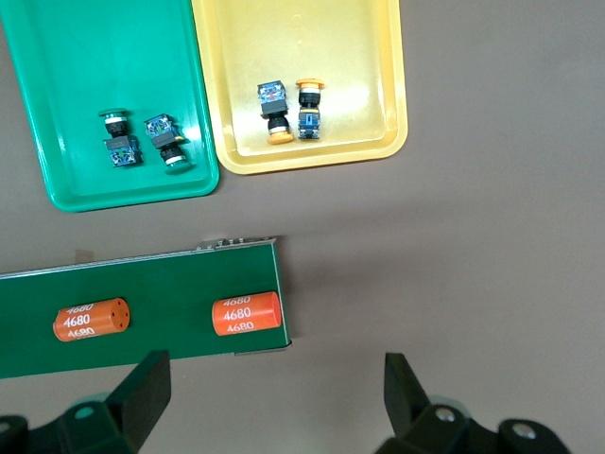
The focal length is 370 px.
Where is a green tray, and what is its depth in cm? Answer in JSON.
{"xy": [89, 57], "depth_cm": 51.1}
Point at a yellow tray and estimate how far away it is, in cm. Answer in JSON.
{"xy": [343, 43], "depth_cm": 50.1}
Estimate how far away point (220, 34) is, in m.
0.50
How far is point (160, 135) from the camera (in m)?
0.50
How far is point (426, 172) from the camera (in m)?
0.53
